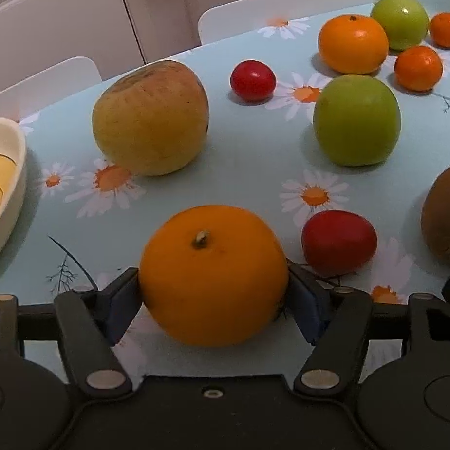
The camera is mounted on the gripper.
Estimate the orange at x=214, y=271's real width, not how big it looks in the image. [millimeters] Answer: 55mm.
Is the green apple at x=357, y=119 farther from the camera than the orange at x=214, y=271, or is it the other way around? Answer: The green apple.
